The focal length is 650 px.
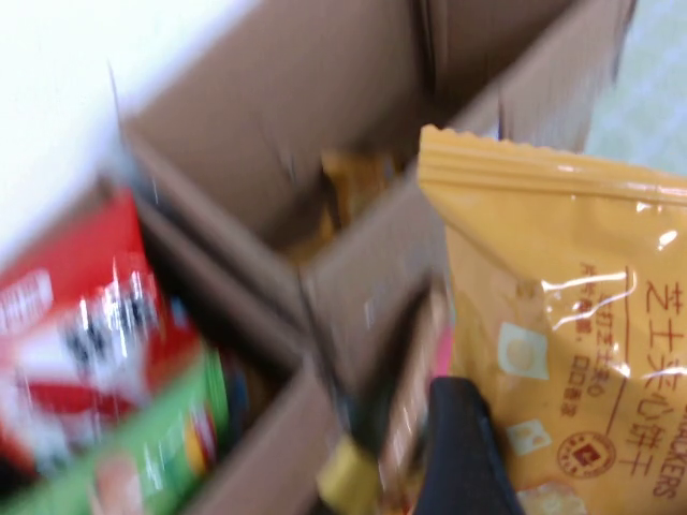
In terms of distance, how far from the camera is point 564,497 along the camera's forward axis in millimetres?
101

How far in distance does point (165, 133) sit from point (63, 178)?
69mm

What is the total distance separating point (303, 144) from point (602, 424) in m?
0.43

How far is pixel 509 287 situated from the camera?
92 millimetres

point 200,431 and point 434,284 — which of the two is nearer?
point 200,431

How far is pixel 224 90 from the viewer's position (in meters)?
0.42

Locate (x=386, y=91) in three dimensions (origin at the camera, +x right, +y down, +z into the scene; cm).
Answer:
(4.0, -14.6, 54.4)

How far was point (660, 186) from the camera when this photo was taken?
3.46 inches

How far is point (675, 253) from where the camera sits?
88 millimetres

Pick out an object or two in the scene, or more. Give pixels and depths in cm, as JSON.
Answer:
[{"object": "red bag", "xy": [76, 321], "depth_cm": 37.3}, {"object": "packet", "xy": [558, 321], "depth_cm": 8.8}, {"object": "green bag", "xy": [162, 450], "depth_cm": 34.1}]

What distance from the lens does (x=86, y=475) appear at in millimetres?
330

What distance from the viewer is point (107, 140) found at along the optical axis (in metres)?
0.41

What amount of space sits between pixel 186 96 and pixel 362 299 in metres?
0.17

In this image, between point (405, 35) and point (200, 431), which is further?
point (405, 35)

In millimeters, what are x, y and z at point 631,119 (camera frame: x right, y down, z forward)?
(274, -138, 612)

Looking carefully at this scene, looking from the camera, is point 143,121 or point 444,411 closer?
point 444,411

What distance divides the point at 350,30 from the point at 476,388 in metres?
0.41

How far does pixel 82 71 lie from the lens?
1.218ft
